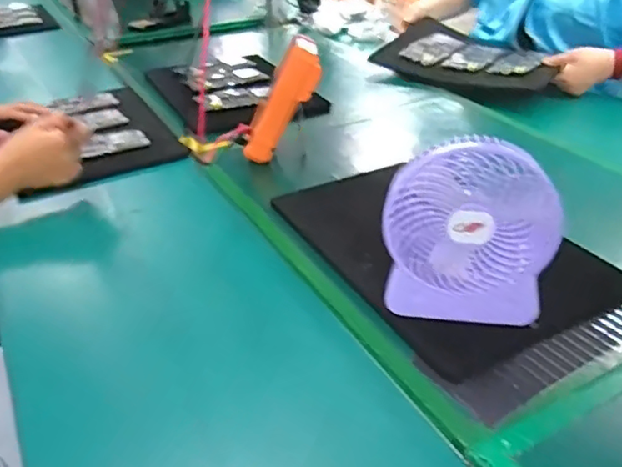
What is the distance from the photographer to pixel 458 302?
0.544 meters

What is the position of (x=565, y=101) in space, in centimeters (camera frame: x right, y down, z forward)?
(48.3, -25.1, 114.2)

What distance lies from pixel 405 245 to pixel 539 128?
30.30 inches

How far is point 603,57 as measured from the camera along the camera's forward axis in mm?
1050

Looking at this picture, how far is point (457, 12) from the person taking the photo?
1397mm

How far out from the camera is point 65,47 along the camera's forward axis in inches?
60.99

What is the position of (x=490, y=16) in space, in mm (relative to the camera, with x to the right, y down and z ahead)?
(384, -465, 1278)

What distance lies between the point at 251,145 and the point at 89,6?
80.1 centimetres

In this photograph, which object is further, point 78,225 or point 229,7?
point 229,7

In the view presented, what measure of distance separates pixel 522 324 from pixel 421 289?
0.308 feet

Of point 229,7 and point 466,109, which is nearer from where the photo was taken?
point 466,109

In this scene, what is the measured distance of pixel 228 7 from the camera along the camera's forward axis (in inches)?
78.51

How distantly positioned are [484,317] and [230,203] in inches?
13.79

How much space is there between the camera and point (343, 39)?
141.8cm

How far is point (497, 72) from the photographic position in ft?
3.593

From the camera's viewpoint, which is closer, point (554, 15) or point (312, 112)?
point (312, 112)

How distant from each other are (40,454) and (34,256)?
277 millimetres

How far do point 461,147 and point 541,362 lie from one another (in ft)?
0.720

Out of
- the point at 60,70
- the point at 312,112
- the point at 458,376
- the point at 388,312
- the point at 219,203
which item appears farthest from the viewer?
the point at 60,70

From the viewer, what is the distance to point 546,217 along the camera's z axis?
0.492 metres

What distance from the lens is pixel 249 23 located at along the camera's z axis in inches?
60.65

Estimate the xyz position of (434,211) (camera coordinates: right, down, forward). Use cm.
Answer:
(10.5, -1.9, 51.4)

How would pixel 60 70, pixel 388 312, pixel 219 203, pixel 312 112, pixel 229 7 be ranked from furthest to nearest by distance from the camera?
pixel 229 7 > pixel 60 70 > pixel 312 112 > pixel 219 203 > pixel 388 312
